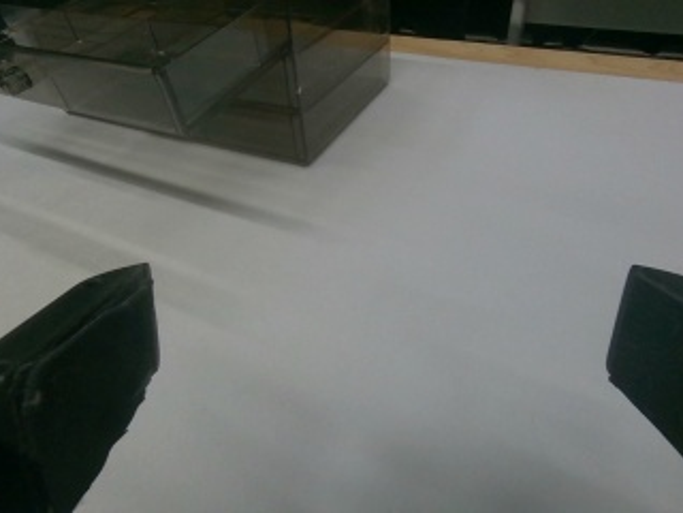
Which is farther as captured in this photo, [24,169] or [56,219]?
[24,169]

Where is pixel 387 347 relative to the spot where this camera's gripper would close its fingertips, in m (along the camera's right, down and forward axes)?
(0.012, 0.031, 0.080)

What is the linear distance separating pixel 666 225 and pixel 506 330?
11.2 cm

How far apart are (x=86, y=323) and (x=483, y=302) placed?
0.173 meters

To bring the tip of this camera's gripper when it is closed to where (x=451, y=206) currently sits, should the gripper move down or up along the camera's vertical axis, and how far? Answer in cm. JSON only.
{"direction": "up", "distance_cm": 3.4}

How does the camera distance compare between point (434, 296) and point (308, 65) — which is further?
point (308, 65)

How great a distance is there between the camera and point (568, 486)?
5.92 inches

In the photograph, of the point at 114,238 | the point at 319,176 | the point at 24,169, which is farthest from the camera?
the point at 24,169

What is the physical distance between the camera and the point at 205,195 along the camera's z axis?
0.919ft

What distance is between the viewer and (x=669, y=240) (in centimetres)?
22.6

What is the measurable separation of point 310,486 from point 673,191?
242 millimetres

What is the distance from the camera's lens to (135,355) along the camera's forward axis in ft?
0.251

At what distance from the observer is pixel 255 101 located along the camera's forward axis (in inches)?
10.70

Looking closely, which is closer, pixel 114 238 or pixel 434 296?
pixel 434 296

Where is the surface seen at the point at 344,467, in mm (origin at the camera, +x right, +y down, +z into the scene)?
(1, 72, 159)

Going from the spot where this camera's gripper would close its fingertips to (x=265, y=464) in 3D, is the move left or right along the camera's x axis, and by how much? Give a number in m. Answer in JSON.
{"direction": "left", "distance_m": 0.034}

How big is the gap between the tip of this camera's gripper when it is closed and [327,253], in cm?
12.5

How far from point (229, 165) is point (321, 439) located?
0.196 metres

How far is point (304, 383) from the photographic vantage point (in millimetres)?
183

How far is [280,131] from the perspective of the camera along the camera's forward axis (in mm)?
281

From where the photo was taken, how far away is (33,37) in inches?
12.47

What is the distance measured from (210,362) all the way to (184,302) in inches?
1.53

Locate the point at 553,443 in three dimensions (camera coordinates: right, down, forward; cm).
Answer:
(7.3, 6.4, 16.0)

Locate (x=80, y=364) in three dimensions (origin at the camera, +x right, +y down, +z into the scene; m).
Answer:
(-0.036, 0.015, 0.063)

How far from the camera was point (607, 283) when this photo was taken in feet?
0.690

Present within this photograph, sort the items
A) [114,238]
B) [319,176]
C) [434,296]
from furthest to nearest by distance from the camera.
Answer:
[319,176]
[114,238]
[434,296]

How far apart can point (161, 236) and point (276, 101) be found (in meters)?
0.100
